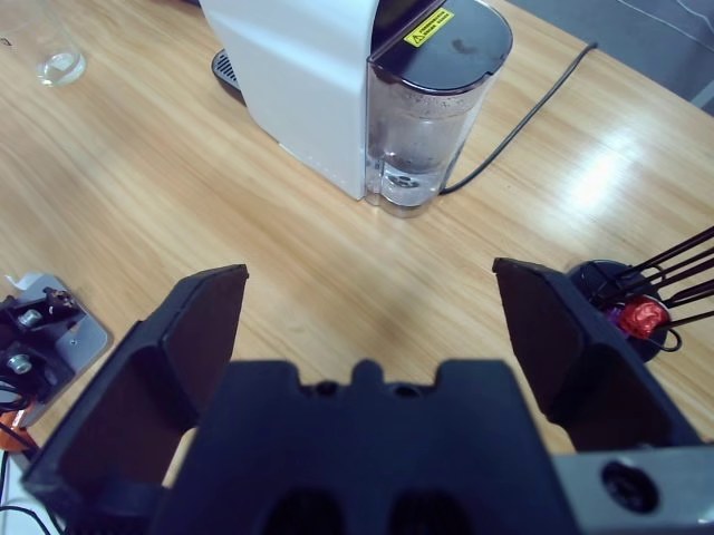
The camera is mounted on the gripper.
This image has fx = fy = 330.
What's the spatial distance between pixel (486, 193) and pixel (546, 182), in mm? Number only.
75
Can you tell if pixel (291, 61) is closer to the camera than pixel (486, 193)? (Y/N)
Y
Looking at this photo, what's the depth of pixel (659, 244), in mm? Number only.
373
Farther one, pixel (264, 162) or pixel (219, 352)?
pixel (264, 162)
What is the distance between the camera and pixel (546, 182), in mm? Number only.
396
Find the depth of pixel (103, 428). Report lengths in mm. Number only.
63
